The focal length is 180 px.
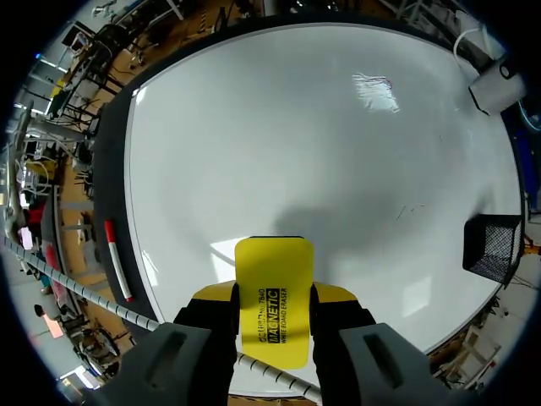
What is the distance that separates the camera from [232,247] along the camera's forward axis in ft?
0.580

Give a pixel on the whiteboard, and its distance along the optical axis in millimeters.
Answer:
[321,143], 167 millimeters

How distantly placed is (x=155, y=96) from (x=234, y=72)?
0.469ft

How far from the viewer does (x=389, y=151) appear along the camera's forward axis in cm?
15.7

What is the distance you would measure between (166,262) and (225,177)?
0.434 feet

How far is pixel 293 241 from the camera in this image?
0.098 metres

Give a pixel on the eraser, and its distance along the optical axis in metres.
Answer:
(273, 299), 0.093 metres

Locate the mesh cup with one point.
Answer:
(490,246)

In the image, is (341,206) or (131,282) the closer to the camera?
(341,206)

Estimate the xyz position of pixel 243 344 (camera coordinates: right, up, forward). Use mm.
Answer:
(-21, -89, 89)

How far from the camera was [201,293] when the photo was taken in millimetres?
79

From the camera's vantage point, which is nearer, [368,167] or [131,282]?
[368,167]

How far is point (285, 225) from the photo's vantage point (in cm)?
17.0

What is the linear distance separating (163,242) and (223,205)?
9.8 cm

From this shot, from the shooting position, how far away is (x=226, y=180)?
178 millimetres

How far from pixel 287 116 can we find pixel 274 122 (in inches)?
0.63

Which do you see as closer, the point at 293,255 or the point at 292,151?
the point at 293,255

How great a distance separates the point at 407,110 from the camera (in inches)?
6.00

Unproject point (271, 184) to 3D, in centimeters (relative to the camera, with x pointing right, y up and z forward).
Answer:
(-0.3, 2.1, 17.2)

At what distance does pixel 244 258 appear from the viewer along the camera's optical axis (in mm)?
97
